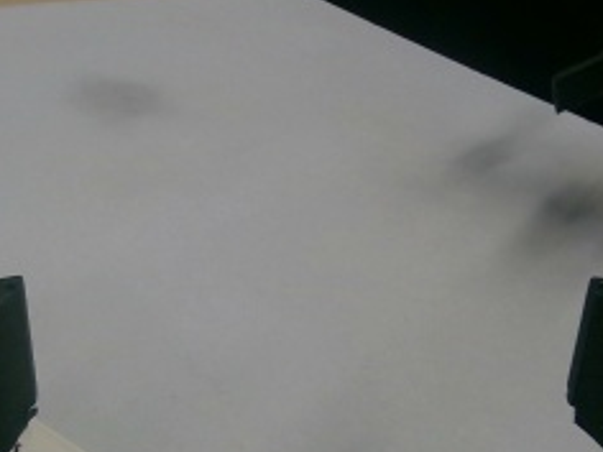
is the camera less than 20 cm away from the spot at column 228, row 116
True or false?
False

Let me know how far beyond the spot at column 226, row 269 the spot at column 387, row 190 sits along the viewing direction. Answer in centimetres.
The camera's distance to the spot at column 387, row 190 is greater than its distance to the spot at column 226, row 269 by 10.1 cm.

The spot at column 522, row 144 is how far from the camera in centimetres?
From where the picture was taken, the spot at column 522, row 144 is about 47.5 cm away.

quick q: the spot at column 292, row 351 under 44 cm from the cam? True or false?
True

distance camera the spot at column 366, row 271
Answer in centimetres.
From the viewpoint of this photo, the spot at column 366, row 271 is 28.0 cm away.

How far away does the spot at column 550, row 118 sit from the point where this was shot in centimetres?
Seen from the camera, the spot at column 550, row 118 lies at a depth of 54.4 cm.

Give me the direct distance from the spot at column 550, row 118 to the spot at column 228, row 116. Answer in centimetres.
The distance from the spot at column 550, row 118 to the spot at column 228, row 116 is 32.9 cm.

Estimate the distance that separates the spot at column 292, row 351 and the spot at column 522, row 144. Answer in centimetres.
The 3D distance between the spot at column 292, row 351 and the spot at column 522, row 144 comes to 33.2 cm.

